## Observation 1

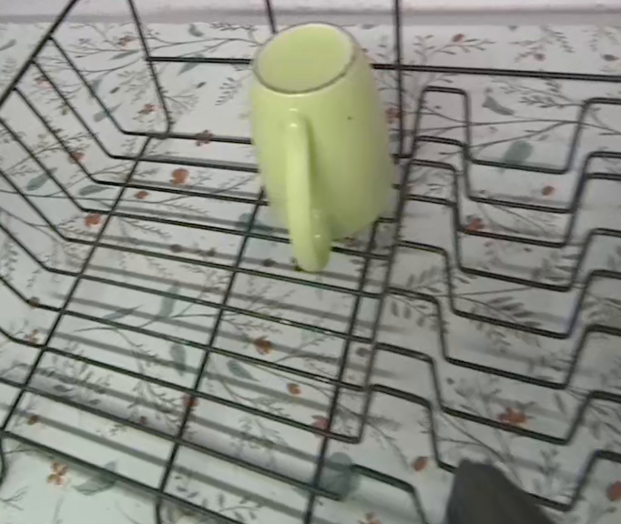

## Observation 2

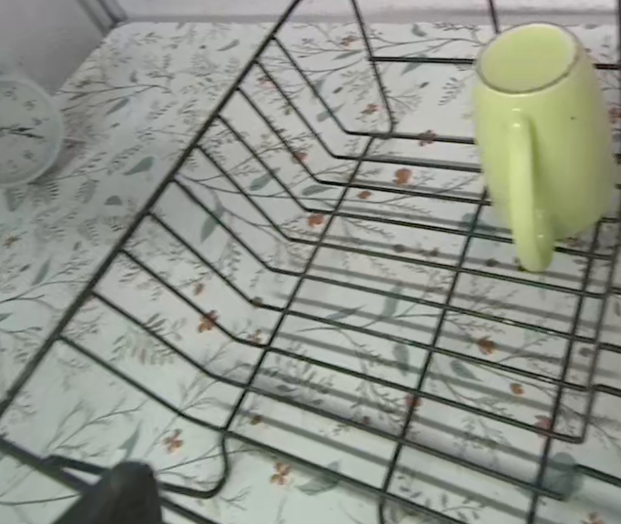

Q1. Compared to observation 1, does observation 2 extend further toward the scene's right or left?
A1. left

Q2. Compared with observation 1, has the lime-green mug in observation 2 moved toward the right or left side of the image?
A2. right

